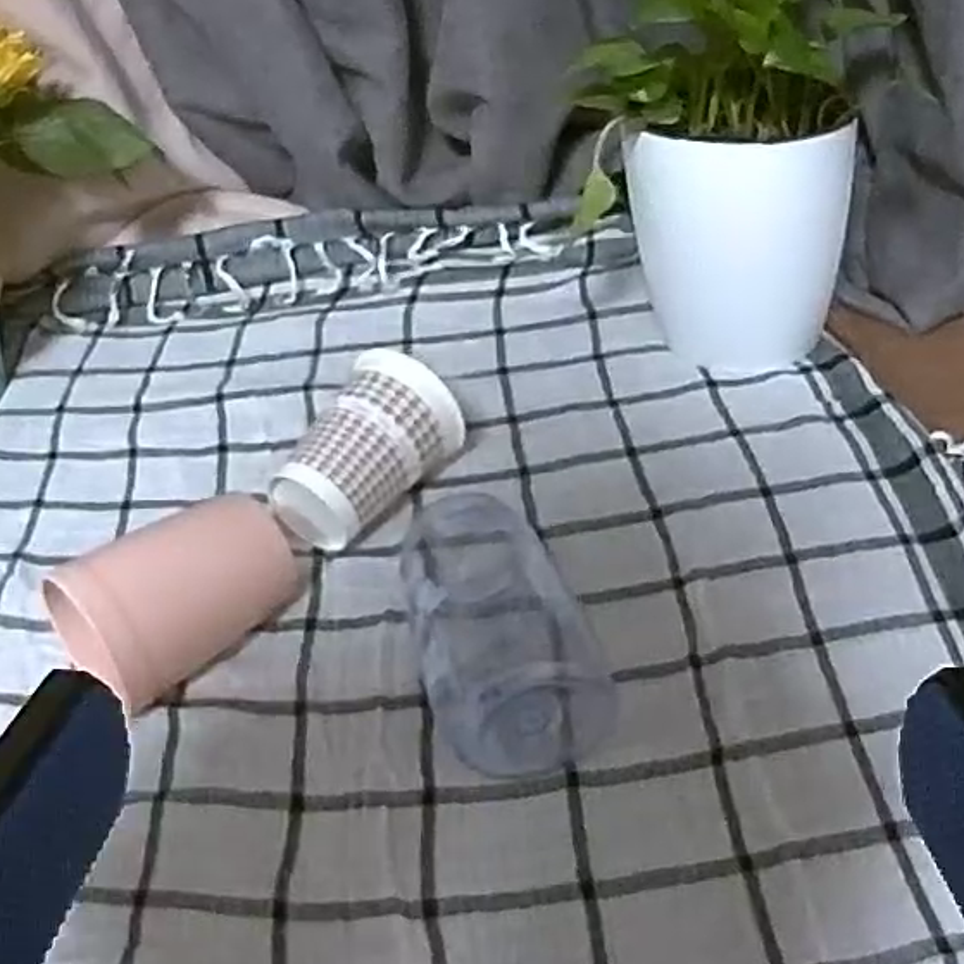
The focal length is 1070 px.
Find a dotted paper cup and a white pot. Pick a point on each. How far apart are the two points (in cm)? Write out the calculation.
Dotted paper cup: at (371, 447), depth ≈ 52.6 cm
White pot: at (738, 223), depth ≈ 57.5 cm
Gap in the image plane ≈ 23.0 cm
Depth gap = 57.5 - 52.6 = 4.9 cm
Distance = √(gap in the image plane² + depth gap²) = √(23.0² + 4.9²) = 23.5 cm
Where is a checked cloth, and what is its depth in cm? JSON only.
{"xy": [497, 930], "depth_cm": 34.6}
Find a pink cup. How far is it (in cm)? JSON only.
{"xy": [169, 594], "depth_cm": 43.6}
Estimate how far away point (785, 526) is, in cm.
51.5
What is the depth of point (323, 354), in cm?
70.7
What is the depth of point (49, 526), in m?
0.571
